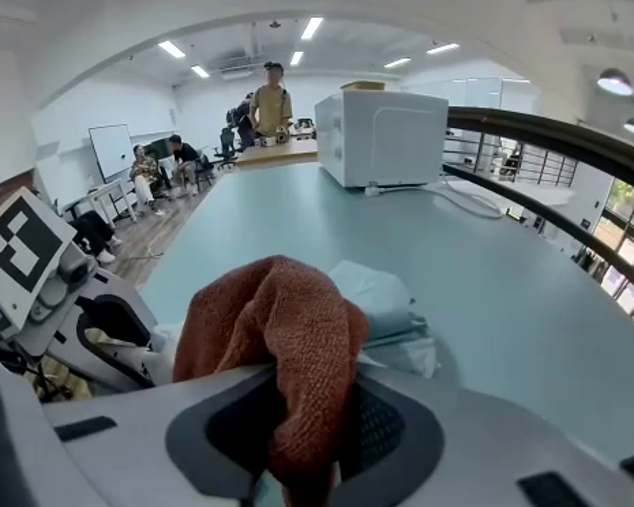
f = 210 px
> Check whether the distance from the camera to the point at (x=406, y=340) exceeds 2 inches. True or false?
True
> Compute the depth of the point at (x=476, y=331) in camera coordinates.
7.4 inches
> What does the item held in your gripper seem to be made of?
It seems to be made of a soft, textured fabric like terry cloth.
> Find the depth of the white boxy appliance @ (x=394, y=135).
18.6 inches
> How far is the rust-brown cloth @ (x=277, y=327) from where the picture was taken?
3.4 inches
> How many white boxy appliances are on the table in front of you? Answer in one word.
One
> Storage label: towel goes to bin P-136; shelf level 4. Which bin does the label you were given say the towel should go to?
The label says the towel should go to bin P-136.
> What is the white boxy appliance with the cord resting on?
It is resting on the long pale blue-green tabletop.
